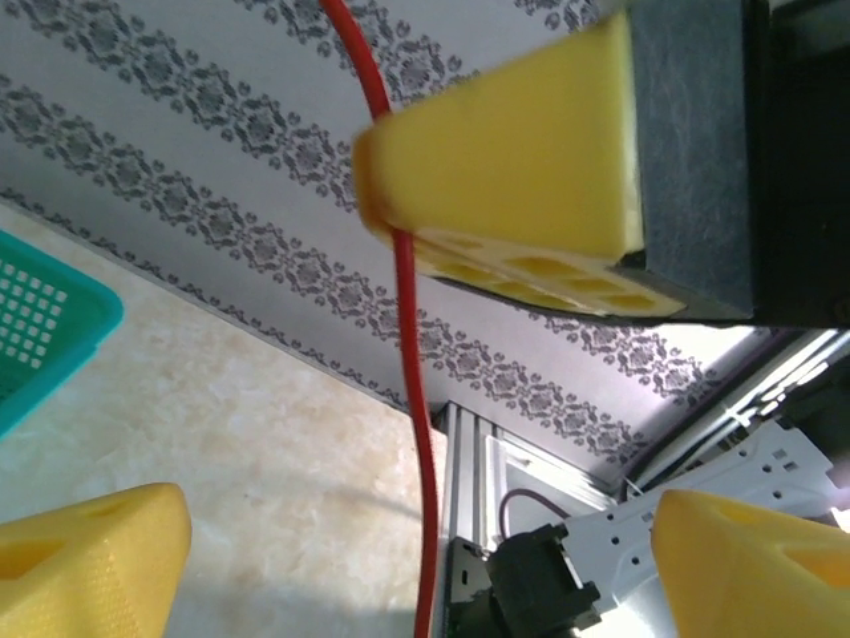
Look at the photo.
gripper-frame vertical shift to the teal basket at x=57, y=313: 10 centimeters down
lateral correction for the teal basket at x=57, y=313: Left
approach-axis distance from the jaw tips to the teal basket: 31 centimeters
